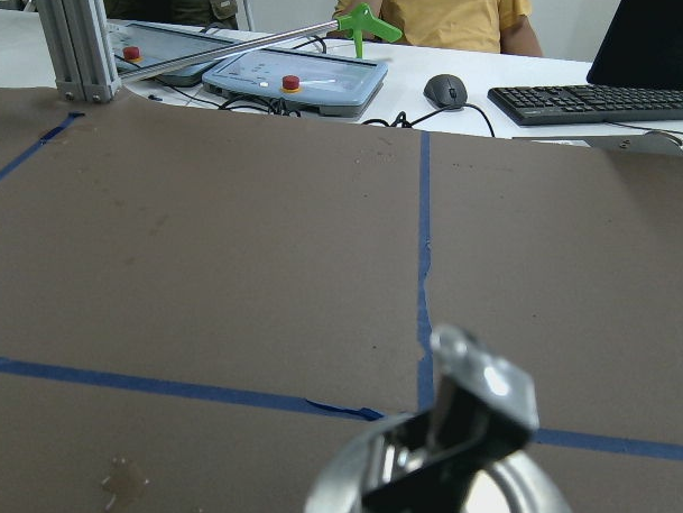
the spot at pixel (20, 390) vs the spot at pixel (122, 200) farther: The spot at pixel (122, 200)
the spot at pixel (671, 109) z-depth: 0.94 meters
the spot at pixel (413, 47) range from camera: 1.21 meters
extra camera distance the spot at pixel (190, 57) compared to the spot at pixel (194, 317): 0.56 meters
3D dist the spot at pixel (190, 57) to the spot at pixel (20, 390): 0.76 meters
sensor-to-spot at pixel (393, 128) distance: 0.61 meters
